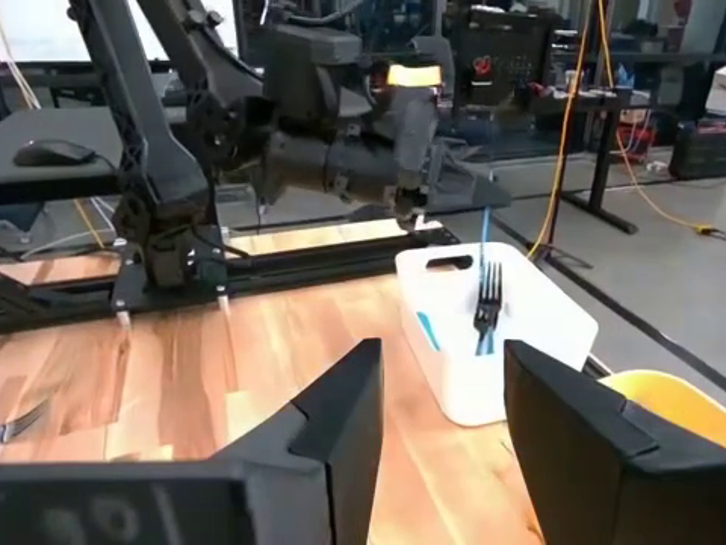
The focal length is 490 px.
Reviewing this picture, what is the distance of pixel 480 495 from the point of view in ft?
1.16

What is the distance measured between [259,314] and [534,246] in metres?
2.40

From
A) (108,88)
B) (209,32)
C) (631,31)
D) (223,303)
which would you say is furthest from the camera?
(631,31)

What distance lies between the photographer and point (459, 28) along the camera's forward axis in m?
2.05

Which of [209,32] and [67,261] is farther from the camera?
[67,261]

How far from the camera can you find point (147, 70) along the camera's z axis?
1.620 feet

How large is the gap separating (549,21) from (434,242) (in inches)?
75.41

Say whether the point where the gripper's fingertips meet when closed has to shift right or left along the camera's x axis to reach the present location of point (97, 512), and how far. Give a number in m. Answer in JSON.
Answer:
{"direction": "left", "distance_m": 0.039}

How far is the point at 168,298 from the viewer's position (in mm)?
576

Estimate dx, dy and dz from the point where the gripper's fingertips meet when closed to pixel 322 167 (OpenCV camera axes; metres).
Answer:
(-0.051, -0.104, 0.293)

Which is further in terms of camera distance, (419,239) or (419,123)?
(419,239)

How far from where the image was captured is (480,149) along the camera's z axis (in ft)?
11.97

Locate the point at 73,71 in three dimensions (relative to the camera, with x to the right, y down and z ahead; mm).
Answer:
(-1560, -1085, 2767)

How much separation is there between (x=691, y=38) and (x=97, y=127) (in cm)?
521.5

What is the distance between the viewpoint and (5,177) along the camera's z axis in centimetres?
84.7

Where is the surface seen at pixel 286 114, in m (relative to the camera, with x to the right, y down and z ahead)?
(-0.059, -0.125, 0.393)

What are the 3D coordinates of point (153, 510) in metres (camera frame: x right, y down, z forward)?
(-0.015, 0.017, 0.037)

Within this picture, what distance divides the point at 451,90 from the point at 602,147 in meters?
1.32

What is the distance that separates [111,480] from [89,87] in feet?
10.93

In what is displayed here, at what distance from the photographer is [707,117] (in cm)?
448.8

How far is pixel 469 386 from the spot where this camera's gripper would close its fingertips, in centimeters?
29.7

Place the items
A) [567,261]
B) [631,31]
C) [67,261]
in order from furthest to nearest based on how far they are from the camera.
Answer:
[631,31], [567,261], [67,261]

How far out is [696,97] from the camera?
4534 mm

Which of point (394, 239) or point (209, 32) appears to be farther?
point (394, 239)

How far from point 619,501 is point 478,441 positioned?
367 millimetres

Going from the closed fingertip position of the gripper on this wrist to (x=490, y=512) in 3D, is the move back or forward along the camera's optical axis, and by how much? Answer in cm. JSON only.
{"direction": "forward", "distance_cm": 23.4}

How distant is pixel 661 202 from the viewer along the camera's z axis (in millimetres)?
3367
